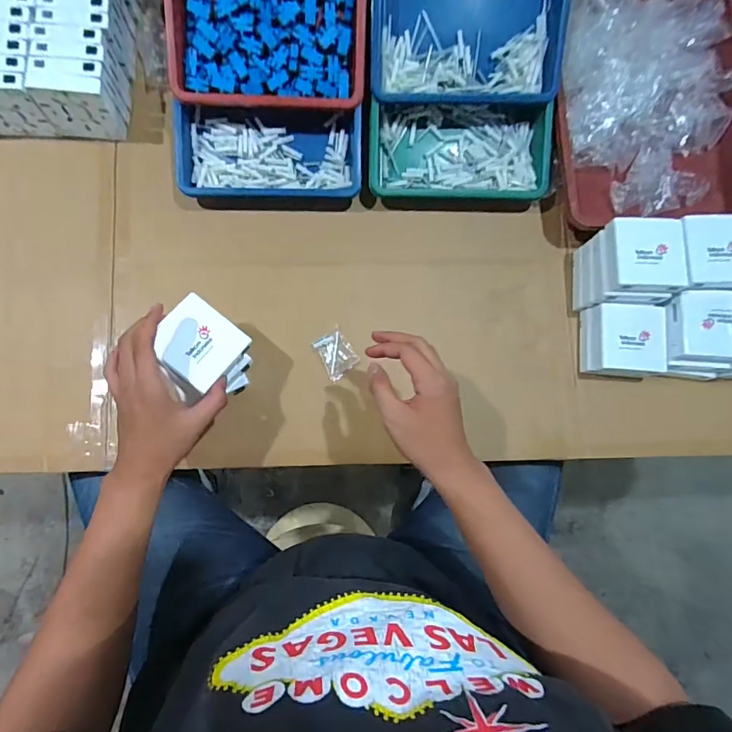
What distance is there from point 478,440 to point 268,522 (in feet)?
2.680

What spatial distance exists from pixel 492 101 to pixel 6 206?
694mm

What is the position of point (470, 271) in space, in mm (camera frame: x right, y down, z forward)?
(152, -138, 684)

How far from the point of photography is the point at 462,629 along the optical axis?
1.105 feet

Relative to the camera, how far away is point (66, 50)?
21.40 inches

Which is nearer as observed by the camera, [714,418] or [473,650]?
[473,650]

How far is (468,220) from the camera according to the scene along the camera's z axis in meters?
0.664

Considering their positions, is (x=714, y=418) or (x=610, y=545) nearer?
(x=714, y=418)

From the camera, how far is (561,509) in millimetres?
1356

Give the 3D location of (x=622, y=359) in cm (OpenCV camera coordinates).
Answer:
(32.3, -0.6, 59.3)

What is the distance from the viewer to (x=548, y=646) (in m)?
0.373

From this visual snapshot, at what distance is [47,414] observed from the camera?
1.849ft

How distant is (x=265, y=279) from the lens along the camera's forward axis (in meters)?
0.608

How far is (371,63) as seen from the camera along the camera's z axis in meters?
0.586

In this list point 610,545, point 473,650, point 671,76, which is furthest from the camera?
point 610,545

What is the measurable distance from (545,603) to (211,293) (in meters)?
0.519

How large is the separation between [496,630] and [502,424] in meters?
0.253

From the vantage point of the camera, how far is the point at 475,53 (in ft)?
2.026

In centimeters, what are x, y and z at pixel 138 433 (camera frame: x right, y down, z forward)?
(-22.4, 6.7, 42.0)

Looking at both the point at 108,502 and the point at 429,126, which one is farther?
the point at 429,126

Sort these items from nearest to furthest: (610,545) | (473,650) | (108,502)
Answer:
1. (473,650)
2. (108,502)
3. (610,545)

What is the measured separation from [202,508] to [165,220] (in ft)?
1.307

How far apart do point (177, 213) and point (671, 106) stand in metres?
0.694
